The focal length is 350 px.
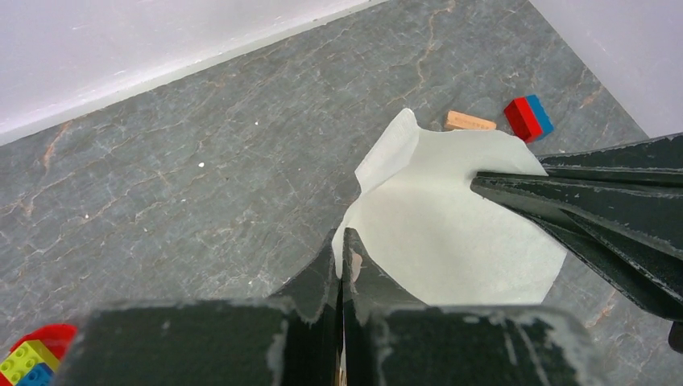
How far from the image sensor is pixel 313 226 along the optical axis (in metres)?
0.47

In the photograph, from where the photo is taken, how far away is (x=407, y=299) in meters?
0.08

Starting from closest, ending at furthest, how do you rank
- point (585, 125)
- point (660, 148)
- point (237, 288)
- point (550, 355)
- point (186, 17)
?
1. point (550, 355)
2. point (660, 148)
3. point (237, 288)
4. point (186, 17)
5. point (585, 125)

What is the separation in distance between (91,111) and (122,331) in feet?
1.96

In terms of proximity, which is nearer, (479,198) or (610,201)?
(610,201)

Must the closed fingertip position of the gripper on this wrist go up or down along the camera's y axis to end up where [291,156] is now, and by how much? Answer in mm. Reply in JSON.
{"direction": "up", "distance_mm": 72}

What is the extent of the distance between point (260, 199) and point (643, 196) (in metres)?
0.43

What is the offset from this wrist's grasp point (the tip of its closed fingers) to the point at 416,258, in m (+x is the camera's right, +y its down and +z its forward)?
(0.034, 0.011, 0.009)

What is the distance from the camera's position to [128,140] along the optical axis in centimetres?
48.8

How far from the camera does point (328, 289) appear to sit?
0.275 ft

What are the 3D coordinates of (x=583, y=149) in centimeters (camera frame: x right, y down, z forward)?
(36.7, -7.0, 53.6)

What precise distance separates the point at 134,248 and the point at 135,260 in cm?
1.7

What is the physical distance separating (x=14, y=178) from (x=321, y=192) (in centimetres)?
41.0

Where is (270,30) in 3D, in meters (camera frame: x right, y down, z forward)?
(-0.124, -0.264, 0.558)

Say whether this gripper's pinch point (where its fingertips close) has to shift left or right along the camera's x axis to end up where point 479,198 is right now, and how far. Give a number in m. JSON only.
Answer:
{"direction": "right", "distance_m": 0.057}

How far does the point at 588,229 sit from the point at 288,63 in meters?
0.51

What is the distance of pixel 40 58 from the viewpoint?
0.43m

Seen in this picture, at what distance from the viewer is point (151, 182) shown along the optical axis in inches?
18.55

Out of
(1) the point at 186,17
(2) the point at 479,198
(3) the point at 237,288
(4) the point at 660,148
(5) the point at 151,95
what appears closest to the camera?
(4) the point at 660,148

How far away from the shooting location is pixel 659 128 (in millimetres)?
560

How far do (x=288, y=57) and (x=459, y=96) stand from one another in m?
0.28

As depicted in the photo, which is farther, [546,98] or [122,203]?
[546,98]

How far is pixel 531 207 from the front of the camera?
0.13m

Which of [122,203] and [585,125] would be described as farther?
[585,125]

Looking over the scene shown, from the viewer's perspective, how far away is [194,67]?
0.53 m

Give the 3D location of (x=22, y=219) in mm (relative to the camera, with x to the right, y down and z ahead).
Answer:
(-418, 33, 444)

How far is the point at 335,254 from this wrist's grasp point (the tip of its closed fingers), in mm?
39
